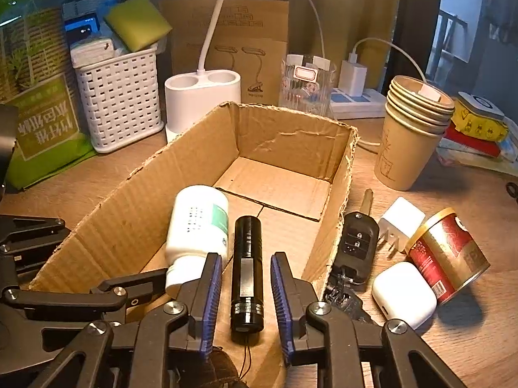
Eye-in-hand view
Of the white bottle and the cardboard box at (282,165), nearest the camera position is the white bottle.
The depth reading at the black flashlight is 17 centimetres.
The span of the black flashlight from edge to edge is 2 centimetres.
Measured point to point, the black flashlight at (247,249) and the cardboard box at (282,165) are 12 centimetres apart.
